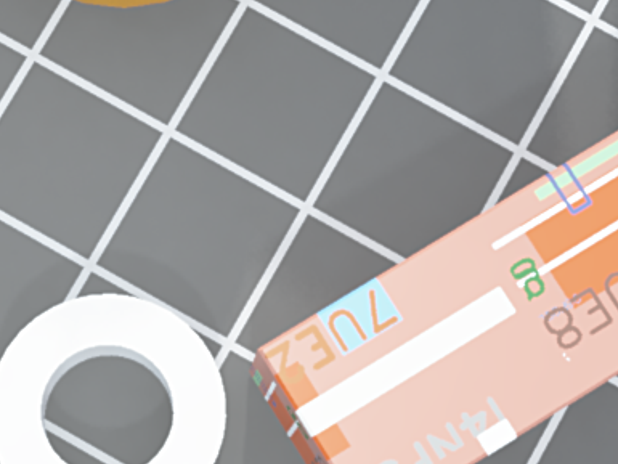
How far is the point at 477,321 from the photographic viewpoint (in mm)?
436

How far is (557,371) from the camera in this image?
0.435 metres

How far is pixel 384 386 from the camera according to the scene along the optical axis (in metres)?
0.431

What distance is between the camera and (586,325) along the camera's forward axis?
0.438 m

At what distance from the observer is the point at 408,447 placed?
1.406ft

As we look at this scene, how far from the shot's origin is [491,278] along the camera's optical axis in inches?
17.25

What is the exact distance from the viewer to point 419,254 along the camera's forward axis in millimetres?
438

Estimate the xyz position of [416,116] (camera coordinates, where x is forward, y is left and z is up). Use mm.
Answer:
(487, -27, 29)

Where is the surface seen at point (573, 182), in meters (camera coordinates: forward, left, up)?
(0.444, -0.061, 0.011)

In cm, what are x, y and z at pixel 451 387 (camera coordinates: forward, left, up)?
(43.2, -3.2, -3.5)

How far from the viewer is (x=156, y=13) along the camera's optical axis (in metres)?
0.487

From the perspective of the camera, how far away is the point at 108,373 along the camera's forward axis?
1.532 ft
